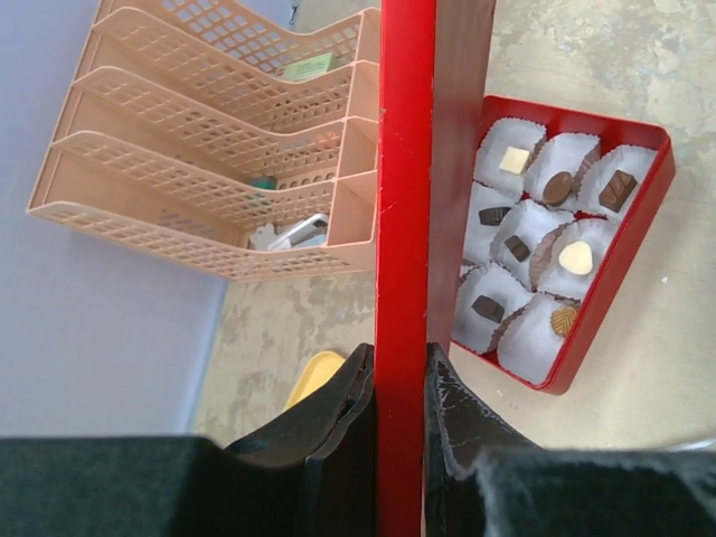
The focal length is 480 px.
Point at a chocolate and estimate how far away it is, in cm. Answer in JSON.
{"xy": [613, 196], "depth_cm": 45.4}
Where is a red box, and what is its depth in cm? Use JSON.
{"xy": [620, 131], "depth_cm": 44.1}
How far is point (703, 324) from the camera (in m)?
0.401
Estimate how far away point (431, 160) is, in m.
0.102
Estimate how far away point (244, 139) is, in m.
0.645
